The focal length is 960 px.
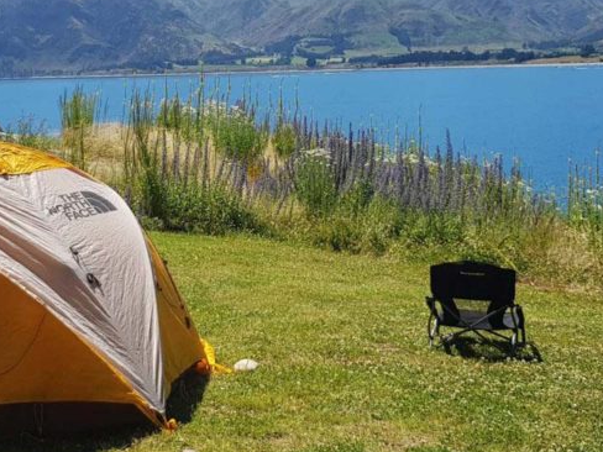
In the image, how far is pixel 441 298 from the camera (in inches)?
409

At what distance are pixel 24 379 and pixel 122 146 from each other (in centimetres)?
1565

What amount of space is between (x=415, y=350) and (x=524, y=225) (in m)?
7.14

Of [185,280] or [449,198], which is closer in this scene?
[185,280]

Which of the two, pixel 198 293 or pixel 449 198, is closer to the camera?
pixel 198 293

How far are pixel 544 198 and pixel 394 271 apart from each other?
3.80m

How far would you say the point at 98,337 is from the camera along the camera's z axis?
723 cm

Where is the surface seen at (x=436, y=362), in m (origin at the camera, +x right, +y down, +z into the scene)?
(1.32, 1.34, 9.51)

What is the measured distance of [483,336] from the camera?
417 inches

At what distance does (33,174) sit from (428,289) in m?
7.24

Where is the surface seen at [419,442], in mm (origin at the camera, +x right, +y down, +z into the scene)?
(869, 1610, 7167)

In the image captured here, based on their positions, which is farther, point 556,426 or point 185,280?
point 185,280

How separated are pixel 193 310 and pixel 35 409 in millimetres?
4609

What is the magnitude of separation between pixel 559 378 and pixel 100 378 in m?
4.32

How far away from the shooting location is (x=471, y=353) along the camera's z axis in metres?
9.87

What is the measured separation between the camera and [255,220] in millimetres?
18700

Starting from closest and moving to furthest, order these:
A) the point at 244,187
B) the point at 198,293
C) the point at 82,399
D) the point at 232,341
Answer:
the point at 82,399, the point at 232,341, the point at 198,293, the point at 244,187

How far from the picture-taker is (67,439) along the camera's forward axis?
702cm

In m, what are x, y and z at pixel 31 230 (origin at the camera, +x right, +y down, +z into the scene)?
(-2.10, 0.03, 7.40)

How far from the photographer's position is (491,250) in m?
16.0

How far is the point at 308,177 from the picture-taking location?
19.1 metres

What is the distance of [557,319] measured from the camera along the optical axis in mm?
11881

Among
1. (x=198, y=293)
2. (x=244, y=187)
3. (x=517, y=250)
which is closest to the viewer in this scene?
(x=198, y=293)
